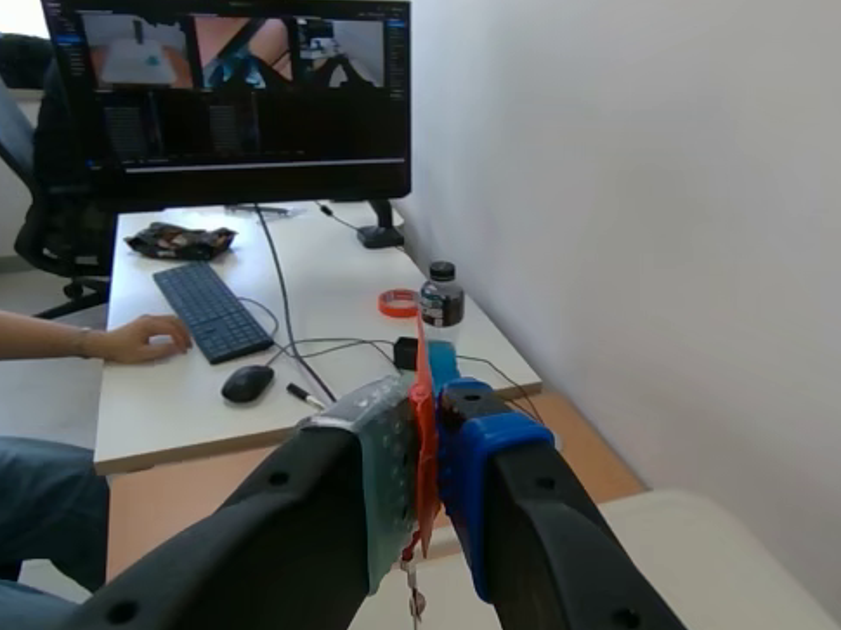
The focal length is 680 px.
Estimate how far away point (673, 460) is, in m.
0.91
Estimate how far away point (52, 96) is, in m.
2.15
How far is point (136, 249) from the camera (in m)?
1.52
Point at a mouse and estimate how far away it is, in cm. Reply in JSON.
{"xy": [247, 384], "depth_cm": 108.5}
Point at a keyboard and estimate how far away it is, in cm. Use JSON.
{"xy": [228, 332], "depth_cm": 123.2}
